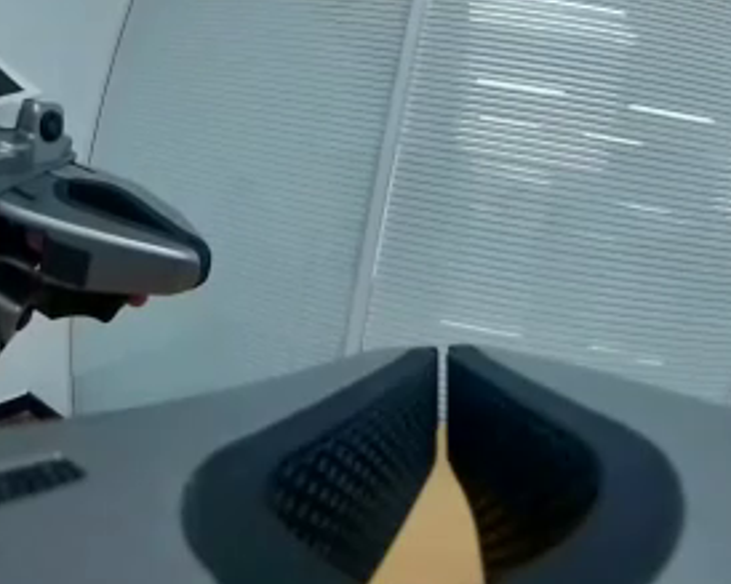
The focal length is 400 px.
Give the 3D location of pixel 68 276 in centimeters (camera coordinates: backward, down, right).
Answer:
(-18.3, 0.1, -14.3)

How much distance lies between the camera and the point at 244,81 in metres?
1.05

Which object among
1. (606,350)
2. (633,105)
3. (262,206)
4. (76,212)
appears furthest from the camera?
(262,206)

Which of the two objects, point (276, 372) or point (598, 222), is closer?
point (598, 222)

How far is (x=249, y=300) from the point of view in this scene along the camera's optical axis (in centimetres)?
118.5

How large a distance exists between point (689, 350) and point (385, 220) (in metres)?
0.87

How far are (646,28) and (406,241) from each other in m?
0.86

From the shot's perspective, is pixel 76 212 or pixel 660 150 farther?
pixel 660 150

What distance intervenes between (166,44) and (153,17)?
141 millimetres

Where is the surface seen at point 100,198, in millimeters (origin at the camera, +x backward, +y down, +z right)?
(-214, -43, -153)

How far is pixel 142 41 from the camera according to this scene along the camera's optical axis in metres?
1.14

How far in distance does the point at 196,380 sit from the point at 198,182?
60.8cm

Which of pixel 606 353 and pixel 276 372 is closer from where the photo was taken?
pixel 606 353

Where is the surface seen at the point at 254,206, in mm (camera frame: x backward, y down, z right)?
(-1119, -226, -314)

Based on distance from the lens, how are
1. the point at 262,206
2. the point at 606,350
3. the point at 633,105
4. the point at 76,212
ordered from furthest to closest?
1. the point at 262,206
2. the point at 606,350
3. the point at 633,105
4. the point at 76,212

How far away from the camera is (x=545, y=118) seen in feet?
2.82

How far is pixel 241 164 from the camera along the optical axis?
1106mm

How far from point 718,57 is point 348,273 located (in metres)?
1.16

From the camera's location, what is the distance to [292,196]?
1.08m

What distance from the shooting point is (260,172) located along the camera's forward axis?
109.3 centimetres

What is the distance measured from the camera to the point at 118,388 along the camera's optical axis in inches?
56.48

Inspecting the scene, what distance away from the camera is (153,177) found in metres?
1.21

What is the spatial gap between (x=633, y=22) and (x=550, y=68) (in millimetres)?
271
